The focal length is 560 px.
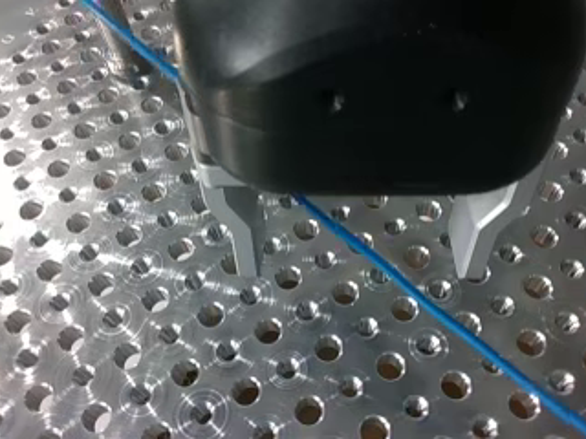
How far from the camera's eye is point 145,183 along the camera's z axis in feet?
0.705

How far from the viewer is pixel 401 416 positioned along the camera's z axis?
16.2 cm

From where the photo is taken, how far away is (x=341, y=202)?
0.669 feet

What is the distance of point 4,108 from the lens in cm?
24.1

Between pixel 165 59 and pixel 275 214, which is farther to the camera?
pixel 165 59

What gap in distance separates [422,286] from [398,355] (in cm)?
2.6

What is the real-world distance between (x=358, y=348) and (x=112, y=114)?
0.463ft

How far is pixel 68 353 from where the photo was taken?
0.592 ft

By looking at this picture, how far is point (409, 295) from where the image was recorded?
180mm

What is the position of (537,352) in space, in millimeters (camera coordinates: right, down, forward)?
(77, 42, 170)

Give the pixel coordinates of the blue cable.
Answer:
[411, 293]

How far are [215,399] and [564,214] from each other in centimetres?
13.5

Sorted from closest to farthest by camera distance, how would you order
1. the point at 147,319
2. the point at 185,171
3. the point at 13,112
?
the point at 147,319 → the point at 185,171 → the point at 13,112

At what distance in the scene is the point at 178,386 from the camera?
172mm

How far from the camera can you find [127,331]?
0.183m

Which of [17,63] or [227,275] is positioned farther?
[17,63]

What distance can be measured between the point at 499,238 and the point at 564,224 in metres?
0.024

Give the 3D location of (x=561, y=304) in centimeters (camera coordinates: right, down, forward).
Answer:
(8.7, 2.8, 17.6)
